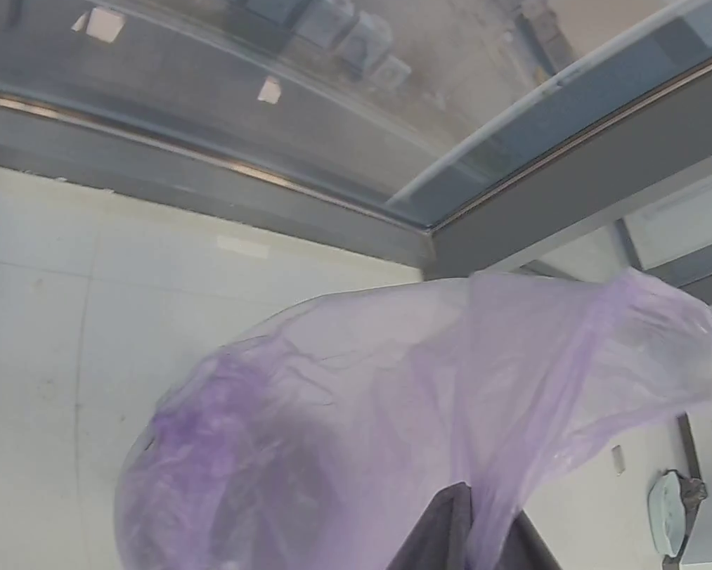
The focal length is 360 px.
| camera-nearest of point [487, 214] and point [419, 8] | point [419, 8] |
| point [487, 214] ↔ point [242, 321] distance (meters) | 0.502 |
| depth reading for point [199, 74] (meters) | 0.478 |
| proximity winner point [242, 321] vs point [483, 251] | point [242, 321] |
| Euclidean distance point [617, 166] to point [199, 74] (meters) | 0.660 |
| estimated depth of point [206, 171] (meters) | 0.580 |
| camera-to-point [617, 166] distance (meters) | 0.485 |
